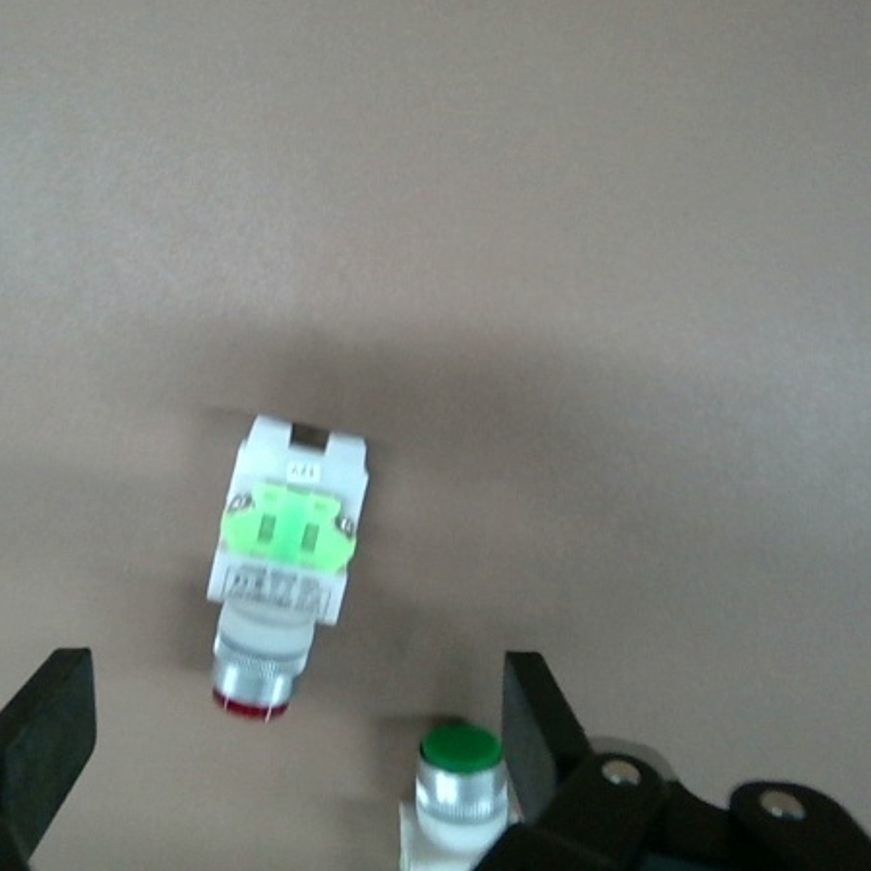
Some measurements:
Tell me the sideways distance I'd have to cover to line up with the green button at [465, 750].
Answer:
right by 1.9 inches
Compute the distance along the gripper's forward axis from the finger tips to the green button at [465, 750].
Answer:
2.4 inches
